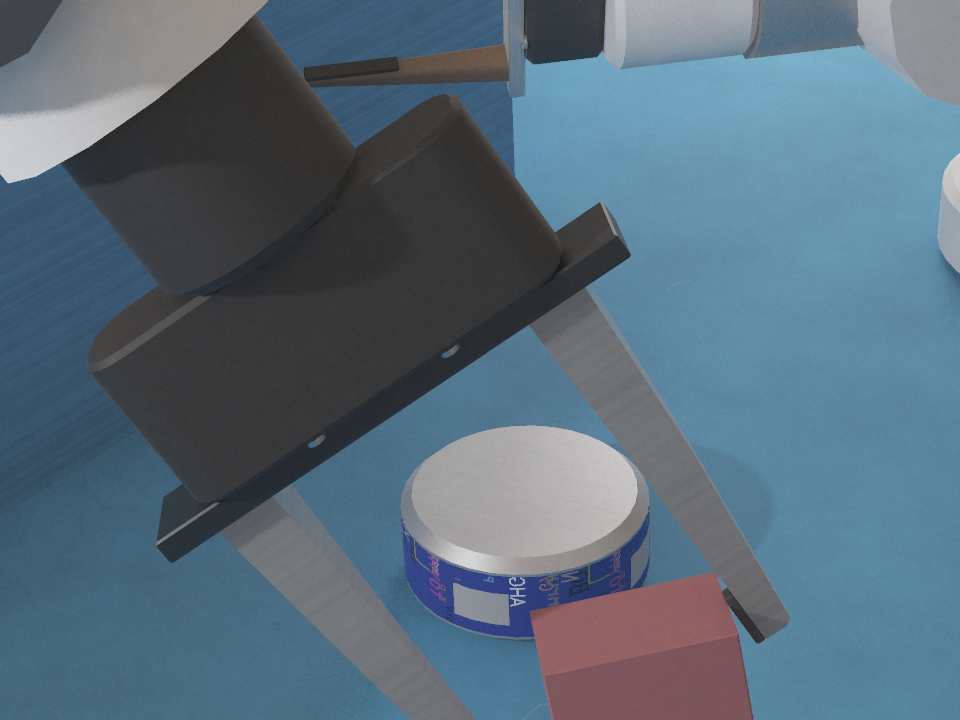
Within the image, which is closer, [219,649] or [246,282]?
[246,282]

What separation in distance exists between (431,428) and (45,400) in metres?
0.15

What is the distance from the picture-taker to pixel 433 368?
0.43 m

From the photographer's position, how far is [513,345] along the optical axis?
84.9cm

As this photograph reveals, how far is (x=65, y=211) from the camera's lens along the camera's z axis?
0.74 metres

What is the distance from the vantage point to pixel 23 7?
357 mm

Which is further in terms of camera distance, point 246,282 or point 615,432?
point 615,432

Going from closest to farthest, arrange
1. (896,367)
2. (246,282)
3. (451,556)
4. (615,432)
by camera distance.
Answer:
(246,282) → (615,432) → (451,556) → (896,367)

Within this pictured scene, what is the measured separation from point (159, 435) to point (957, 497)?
0.40m

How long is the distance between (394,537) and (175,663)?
0.10m

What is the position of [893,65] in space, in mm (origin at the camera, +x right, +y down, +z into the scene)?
(142, -101, 710)

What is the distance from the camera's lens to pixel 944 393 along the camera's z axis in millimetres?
806

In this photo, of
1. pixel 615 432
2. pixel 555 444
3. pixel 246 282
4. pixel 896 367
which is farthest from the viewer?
pixel 896 367

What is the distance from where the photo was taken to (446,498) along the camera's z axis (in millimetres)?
700

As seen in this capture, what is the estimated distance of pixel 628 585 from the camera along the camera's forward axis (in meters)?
0.69

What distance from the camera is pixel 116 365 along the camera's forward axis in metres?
0.42

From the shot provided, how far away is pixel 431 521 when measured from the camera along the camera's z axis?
0.69 meters

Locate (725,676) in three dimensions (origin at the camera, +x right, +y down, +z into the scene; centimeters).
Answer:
(5.4, 7.0, 45.5)

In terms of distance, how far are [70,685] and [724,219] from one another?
0.39 metres

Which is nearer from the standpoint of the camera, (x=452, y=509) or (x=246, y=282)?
(x=246, y=282)

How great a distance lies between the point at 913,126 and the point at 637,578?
395 millimetres

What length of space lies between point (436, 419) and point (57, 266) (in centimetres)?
15.9

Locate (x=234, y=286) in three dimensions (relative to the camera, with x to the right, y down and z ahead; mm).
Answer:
(-49, -15, 413)
